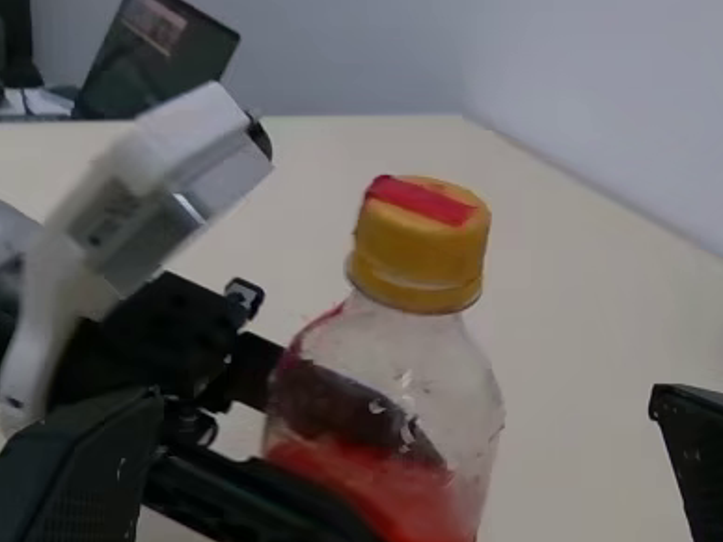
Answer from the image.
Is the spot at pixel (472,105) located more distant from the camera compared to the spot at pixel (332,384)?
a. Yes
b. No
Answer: a
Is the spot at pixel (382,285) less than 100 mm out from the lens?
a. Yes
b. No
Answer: b
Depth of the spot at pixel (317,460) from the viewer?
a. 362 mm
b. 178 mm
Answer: b
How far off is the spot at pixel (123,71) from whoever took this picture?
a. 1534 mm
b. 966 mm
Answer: b
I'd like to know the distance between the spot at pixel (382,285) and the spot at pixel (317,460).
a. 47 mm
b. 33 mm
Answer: a
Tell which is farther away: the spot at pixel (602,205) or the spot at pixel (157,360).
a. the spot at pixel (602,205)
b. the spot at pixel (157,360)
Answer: a
